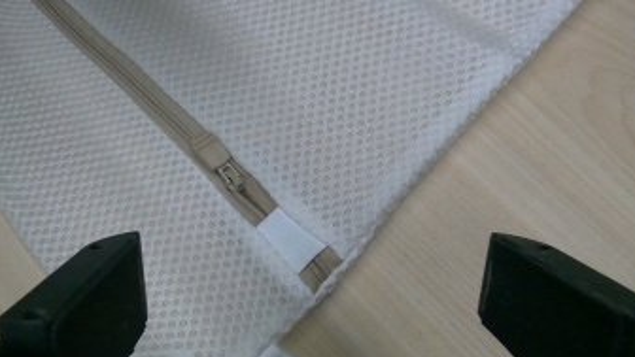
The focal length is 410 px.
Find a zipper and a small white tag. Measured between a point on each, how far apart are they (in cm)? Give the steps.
Zipper: at (195, 140), depth ≈ 17.5 cm
Small white tag: at (293, 240), depth ≈ 16.1 cm
Offset in the image plane ≈ 5.9 cm
Depth offset = 17.5 - 16.1 = 1.4 cm
Total distance = √(offset in the image plane² + depth offset²) = √(5.9² + 1.4²) = 6.1 cm
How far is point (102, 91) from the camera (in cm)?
18.7
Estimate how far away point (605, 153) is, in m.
0.16
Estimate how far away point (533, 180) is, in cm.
15.9
